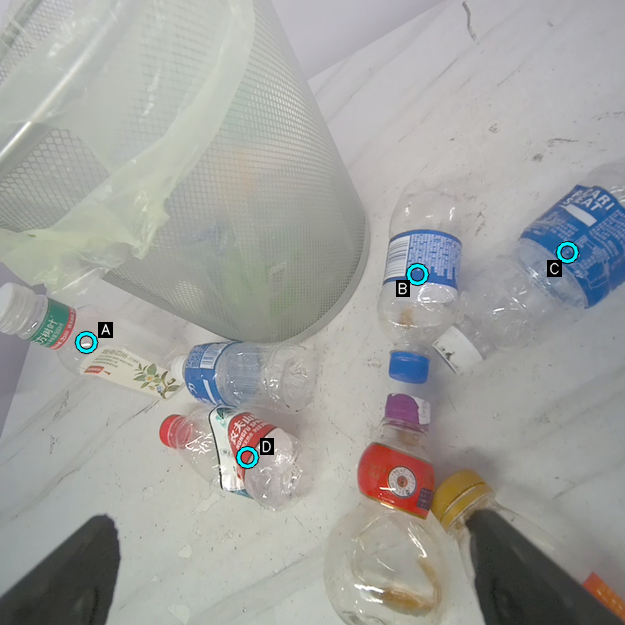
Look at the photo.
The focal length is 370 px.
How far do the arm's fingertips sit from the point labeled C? 9.6 inches from the fingertips.
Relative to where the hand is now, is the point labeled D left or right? Looks like left.
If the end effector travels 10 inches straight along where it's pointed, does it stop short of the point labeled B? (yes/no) No.
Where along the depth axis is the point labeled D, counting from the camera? It's about 11.9 inches away.
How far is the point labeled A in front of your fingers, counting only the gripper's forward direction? Roughly 9.8 inches ahead of the tips.
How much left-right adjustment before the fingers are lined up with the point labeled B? Looks like 4.1 inches to the right.
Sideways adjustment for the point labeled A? That's 7.5 inches to the left.
